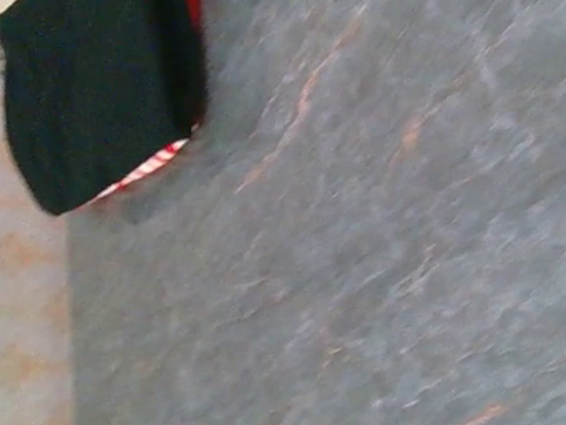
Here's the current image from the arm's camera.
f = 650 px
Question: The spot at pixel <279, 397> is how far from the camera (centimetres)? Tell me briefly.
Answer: That's 46.6 cm.

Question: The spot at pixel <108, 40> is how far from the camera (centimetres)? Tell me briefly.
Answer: That's 59.8 cm.

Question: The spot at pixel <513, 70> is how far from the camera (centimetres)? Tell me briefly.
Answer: That's 33.7 cm.

